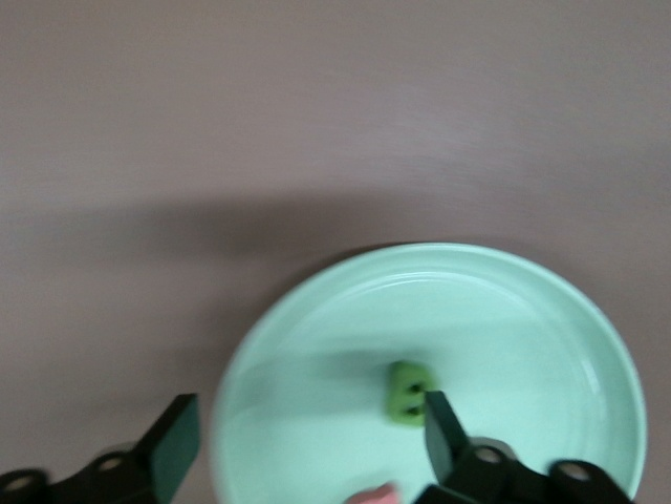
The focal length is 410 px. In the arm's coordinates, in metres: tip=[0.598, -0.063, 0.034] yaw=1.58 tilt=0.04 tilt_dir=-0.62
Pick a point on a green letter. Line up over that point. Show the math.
Green letter: at (410, 392)
Where the gripper would land: (317, 361)
Gap right in the picture ≈ 0.047 m
Gap up in the picture ≈ -0.014 m
Picture right, in the arm's axes = (cos(yaw), sin(yaw)) = (cos(1.58), sin(1.58)) = (-0.009, 1.000)
Picture up, in the arm's axes = (-sin(yaw), cos(yaw)) = (-1.000, -0.009)
Move = gap right * picture right + gap up * picture up = 0.047 * (-0.009, 1.000) + (-0.014) * (-1.000, -0.009) = (0.014, 0.047) m
Target = tip + move = (0.598, -0.063) + (0.014, 0.047) = (0.612, -0.016) m
Length of the move = sqrt(0.014^2 + 0.047^2) = 0.049 m
Lined up to begin with (within 0.02 m)? 0.049 >= 0.02, so no
